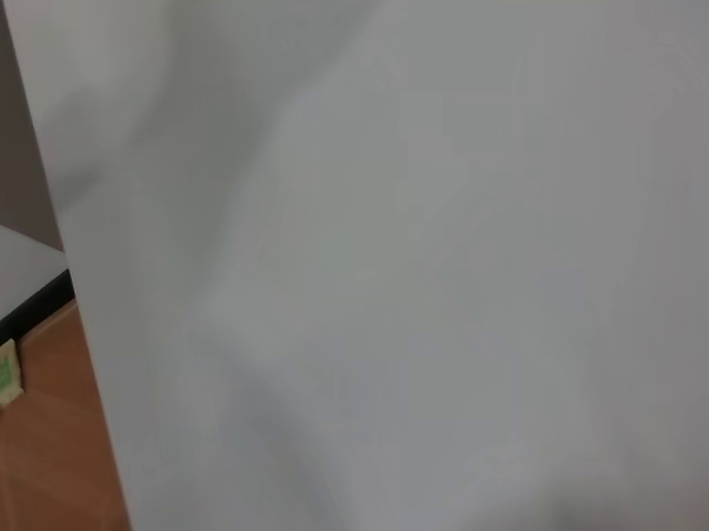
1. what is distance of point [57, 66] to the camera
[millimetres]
about 449 millimetres
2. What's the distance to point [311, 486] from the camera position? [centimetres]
about 29.9 centimetres
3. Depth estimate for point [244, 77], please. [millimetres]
about 379 millimetres
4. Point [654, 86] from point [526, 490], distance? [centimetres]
about 14.0 centimetres
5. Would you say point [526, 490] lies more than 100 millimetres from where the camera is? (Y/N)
Y
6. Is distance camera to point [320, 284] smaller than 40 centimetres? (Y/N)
Y
